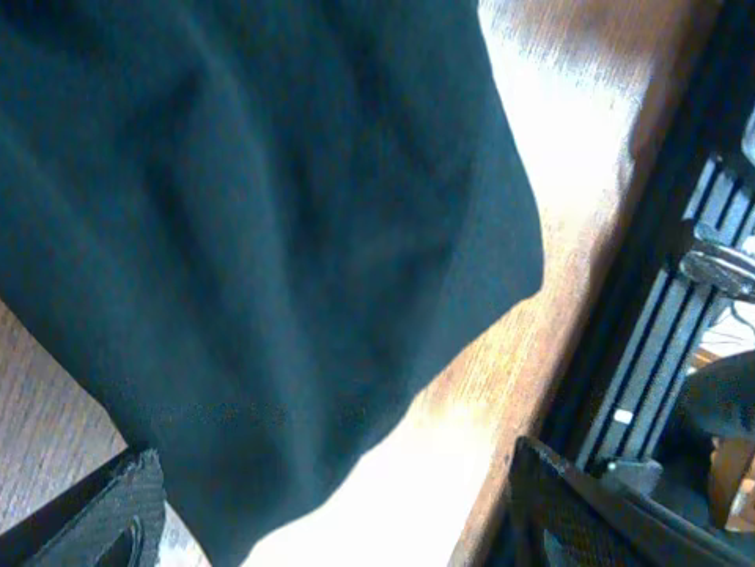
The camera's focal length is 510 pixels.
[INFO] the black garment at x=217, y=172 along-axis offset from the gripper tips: 3.8 centimeters
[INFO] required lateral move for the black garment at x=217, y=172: left
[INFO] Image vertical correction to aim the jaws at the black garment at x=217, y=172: up
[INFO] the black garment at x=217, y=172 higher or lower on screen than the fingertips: higher
